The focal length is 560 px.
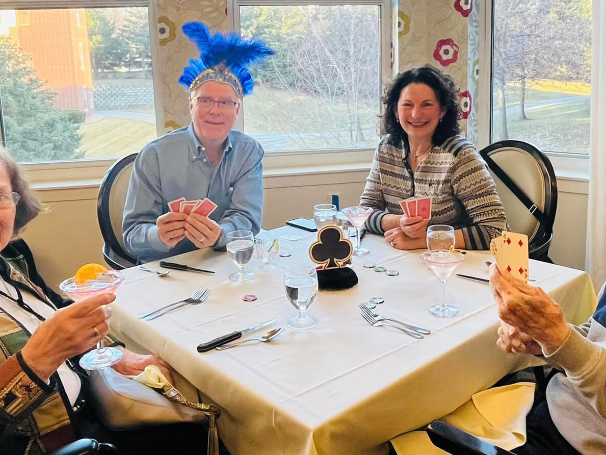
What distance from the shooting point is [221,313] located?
58.4 inches

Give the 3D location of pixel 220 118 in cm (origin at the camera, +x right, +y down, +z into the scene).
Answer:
(-33, -43, 225)

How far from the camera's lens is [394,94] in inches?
95.7

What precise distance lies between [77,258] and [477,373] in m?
2.47

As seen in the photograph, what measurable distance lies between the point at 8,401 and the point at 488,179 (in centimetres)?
170

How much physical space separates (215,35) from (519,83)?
1961 mm

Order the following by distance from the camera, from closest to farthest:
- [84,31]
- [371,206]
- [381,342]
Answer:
1. [381,342]
2. [371,206]
3. [84,31]

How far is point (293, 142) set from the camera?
11.9ft

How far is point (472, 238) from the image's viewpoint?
1971mm

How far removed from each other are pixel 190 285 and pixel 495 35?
2.64 m

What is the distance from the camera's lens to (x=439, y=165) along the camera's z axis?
87.7 inches

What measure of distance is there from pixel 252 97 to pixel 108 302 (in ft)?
8.42

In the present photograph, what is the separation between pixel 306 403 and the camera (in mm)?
1054

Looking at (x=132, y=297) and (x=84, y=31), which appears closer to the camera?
(x=132, y=297)

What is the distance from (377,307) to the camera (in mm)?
1482

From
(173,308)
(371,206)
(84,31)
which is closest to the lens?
(173,308)

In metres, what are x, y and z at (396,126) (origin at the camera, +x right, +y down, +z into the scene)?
(0.41, -0.45, 2.47)

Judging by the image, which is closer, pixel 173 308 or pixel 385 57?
pixel 173 308

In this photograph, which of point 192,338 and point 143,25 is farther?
point 143,25

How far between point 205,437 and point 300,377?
334 millimetres

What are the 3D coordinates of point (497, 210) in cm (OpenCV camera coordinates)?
(71, -6, 204)

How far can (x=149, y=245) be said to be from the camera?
80.0 inches

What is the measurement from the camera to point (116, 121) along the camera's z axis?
338 cm
